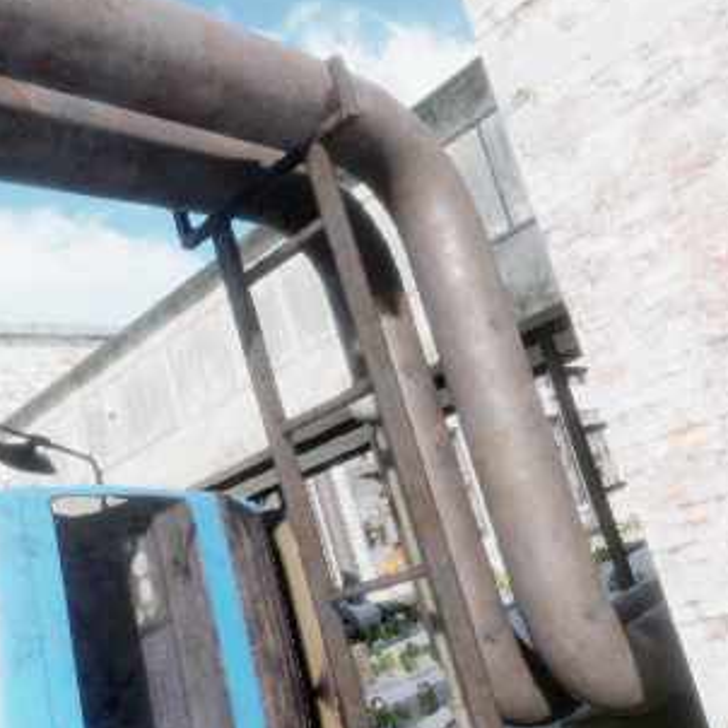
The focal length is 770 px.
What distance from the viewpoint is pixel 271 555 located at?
5852mm

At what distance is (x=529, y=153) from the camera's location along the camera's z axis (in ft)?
14.3

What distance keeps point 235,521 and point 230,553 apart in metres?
0.25

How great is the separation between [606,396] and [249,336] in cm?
240

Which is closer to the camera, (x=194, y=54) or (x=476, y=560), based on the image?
(x=194, y=54)

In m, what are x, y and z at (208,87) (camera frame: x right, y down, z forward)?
(-0.74, -1.40, 4.26)

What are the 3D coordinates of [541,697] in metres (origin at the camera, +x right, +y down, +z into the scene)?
(1.29, 2.42, 5.30)

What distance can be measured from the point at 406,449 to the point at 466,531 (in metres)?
1.37

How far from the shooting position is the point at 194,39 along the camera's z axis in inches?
163

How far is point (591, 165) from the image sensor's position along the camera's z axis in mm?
4067

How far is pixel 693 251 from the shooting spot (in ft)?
12.0

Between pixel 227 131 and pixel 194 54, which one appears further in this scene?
pixel 227 131

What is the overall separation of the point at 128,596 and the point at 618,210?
390 cm

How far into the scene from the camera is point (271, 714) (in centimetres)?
500

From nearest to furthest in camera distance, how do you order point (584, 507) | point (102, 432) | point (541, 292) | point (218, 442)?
point (541, 292) < point (218, 442) < point (102, 432) < point (584, 507)

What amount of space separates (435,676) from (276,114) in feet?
38.9

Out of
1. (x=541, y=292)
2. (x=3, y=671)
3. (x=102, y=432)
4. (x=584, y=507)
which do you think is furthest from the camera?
(x=584, y=507)

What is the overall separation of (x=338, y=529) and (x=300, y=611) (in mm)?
20477

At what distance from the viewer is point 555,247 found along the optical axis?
167 inches

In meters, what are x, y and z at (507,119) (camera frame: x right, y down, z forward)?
(0.85, -1.40, 4.45)

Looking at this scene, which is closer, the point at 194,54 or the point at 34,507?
the point at 194,54

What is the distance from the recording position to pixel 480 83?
9455mm

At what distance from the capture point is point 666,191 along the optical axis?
3.76 m
